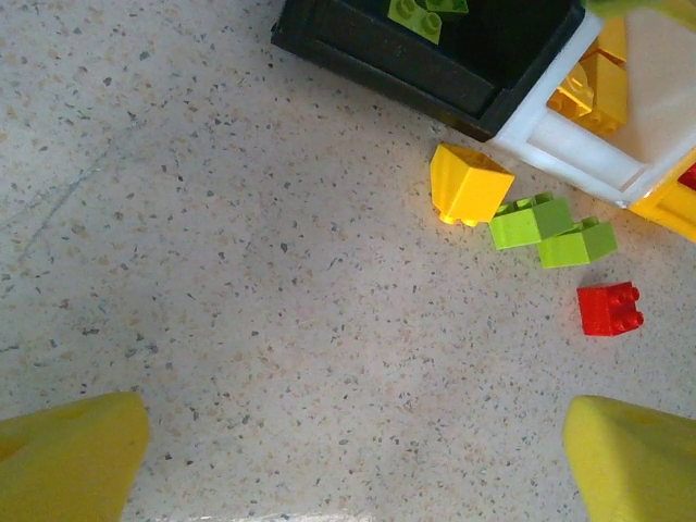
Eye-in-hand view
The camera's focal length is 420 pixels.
(1) Locate a red brick with one point.
Solution: 609,310
(2) Camera-to-pixel 375,446 range, in centimetres? Leave out the unit.
Solution: 20.0
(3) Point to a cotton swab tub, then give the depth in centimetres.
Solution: Not in frame.
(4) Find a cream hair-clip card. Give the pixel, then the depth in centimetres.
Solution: Not in this picture.
(5) For this photo, is pixel 535,330 or pixel 28,291 closer to the camera?
Solution: pixel 28,291
